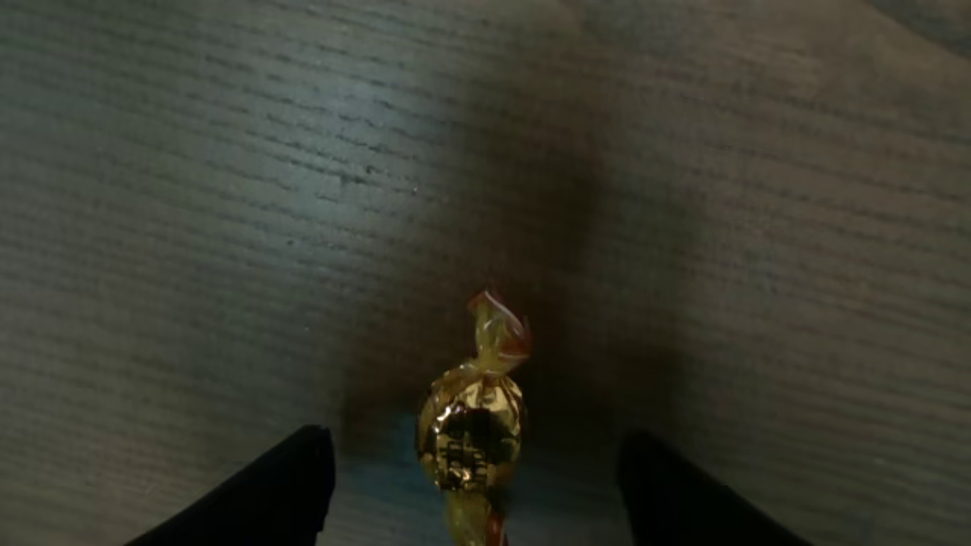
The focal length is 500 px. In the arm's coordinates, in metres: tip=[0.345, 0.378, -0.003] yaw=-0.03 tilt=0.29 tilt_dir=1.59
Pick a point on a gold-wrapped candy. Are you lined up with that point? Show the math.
Gold-wrapped candy: pixel (472, 429)
Going straight down, the gripper lands at: (484, 430)
Gap right in the picture ≈ -0.001 m
Gap up in the picture ≈ 0.008 m
Picture right, in the arm's axes = (cos(yaw), sin(yaw)) = (cos(-0.03), sin(-0.03)) = (1.000, -0.030)
Picture up, in the arm's axes = (-sin(yaw), cos(yaw)) = (0.030, 1.000)
Move = gap right × picture right + gap up × picture up = -0.001 × (1.000, -0.030) + 0.008 × (0.030, 1.000) = (-0.001, 0.008) m
Target = tip + move = (0.345, 0.378) + (-0.001, 0.008) = (0.344, 0.386) m
Length of the move = √((-0.001)² + 0.008²) = 0.008 m
Lined up (within 0.02 m)? 0.008 < 0.02, so yes
